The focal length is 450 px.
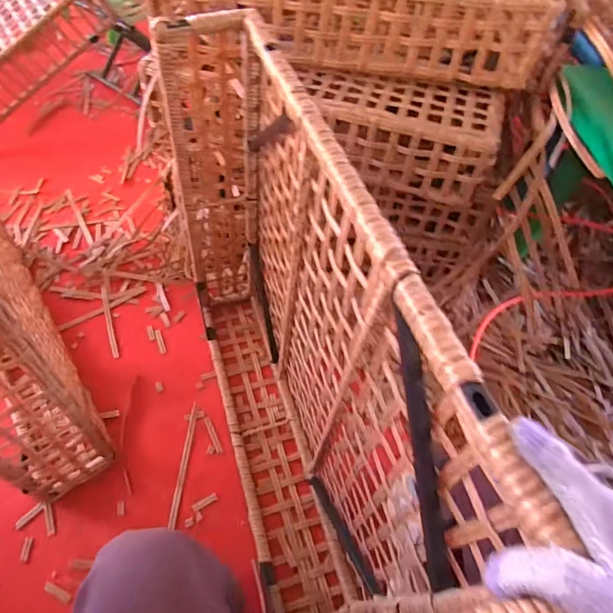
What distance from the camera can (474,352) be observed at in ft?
3.349

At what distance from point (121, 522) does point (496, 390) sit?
0.766 meters

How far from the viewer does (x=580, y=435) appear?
93.1cm

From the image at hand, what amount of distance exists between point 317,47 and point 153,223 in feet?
2.012

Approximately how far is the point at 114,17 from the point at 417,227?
1.114m

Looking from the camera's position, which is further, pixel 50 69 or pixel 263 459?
pixel 50 69

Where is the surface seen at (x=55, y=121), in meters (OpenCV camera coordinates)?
(-0.818, -0.602, 1.336)

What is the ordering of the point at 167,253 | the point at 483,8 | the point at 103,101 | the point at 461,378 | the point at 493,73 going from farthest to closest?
the point at 103,101 → the point at 167,253 → the point at 493,73 → the point at 483,8 → the point at 461,378

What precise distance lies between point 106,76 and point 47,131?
13.59 inches

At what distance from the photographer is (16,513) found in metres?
0.744

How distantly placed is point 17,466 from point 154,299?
0.464 metres

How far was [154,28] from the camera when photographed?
0.488m

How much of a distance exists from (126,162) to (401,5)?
2.979 feet

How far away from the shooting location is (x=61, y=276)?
1020 mm

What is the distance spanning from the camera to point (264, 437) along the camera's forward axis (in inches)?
34.62

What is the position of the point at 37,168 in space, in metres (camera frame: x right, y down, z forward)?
(-0.781, -0.398, 1.194)

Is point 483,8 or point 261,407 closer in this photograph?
point 483,8

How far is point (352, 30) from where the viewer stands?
26.84 inches

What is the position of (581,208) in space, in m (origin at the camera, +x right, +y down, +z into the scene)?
(0.795, -0.293, 1.368)

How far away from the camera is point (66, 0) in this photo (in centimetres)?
107.8

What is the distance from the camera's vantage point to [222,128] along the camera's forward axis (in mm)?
666

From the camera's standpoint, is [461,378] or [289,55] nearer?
[461,378]

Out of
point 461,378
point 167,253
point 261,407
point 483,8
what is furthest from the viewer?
point 167,253
